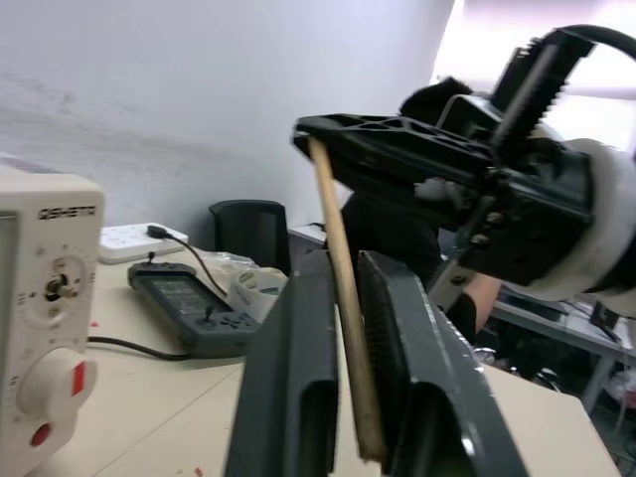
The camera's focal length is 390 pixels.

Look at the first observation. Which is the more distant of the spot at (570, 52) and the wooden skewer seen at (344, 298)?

The spot at (570, 52).

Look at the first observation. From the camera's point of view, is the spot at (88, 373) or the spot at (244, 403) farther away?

The spot at (88, 373).

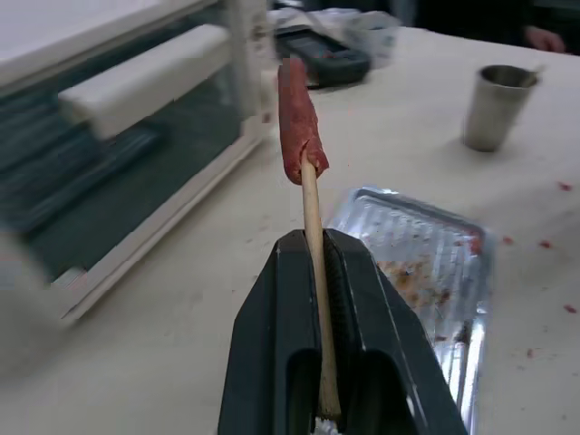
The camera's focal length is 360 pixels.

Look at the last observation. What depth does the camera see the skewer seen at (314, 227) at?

~0.095 m.

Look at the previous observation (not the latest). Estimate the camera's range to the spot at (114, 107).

~0.729 m.

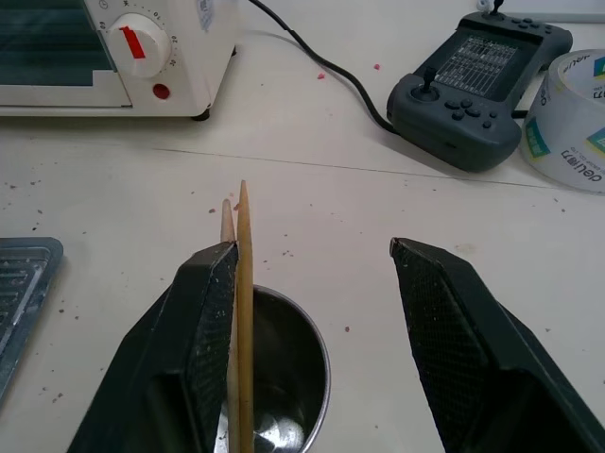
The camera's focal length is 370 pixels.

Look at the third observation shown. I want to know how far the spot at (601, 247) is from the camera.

~0.232 m.

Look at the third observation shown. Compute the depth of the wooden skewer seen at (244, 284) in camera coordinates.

~0.114 m.

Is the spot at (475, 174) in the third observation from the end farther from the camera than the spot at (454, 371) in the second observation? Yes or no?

No.

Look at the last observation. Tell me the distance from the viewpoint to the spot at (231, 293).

~0.092 m.

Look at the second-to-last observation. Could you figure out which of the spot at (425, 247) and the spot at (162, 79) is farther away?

The spot at (425, 247).

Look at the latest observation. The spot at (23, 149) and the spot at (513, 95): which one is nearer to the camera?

The spot at (513, 95).

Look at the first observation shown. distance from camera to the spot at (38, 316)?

~0.190 m.

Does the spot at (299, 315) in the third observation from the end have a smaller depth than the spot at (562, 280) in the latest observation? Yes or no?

Yes.

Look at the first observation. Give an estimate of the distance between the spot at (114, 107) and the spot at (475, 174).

~0.763 m.

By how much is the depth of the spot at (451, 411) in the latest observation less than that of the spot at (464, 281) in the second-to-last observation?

0.212 m.

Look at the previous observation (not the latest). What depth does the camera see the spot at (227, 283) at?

~0.302 m.

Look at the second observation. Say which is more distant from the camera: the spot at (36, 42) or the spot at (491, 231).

The spot at (491, 231).

